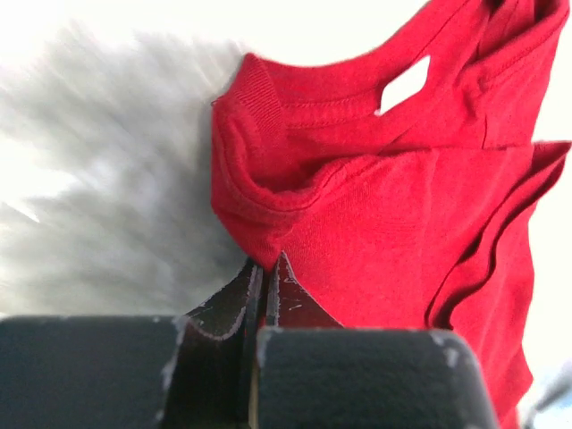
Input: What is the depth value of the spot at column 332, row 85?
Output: 148 mm
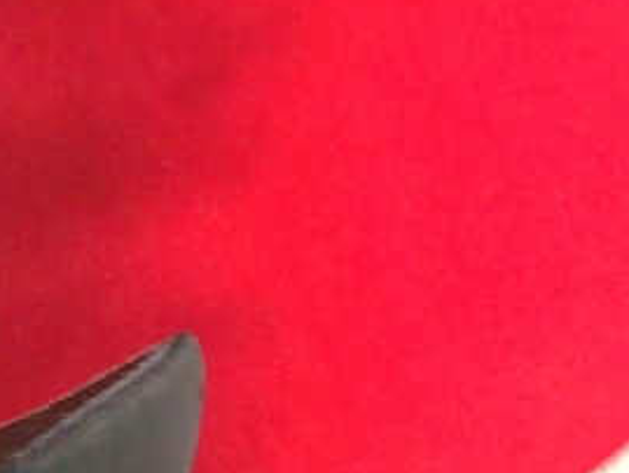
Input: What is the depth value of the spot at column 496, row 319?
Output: 376 mm
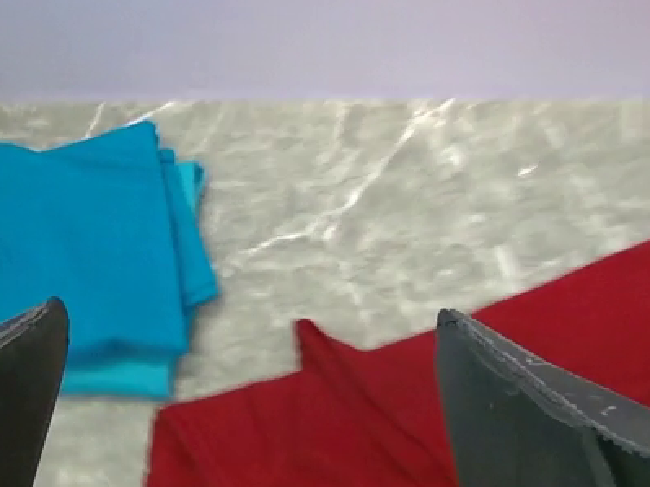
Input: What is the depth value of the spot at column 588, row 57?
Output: 604 mm
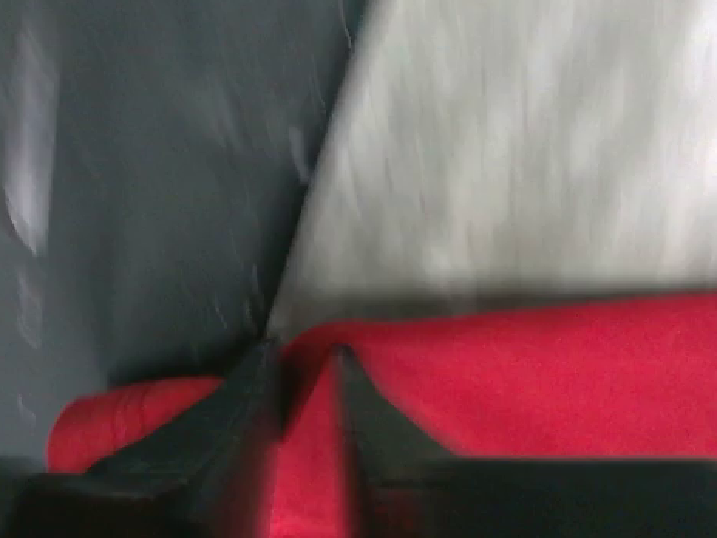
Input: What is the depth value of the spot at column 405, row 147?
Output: 145 mm
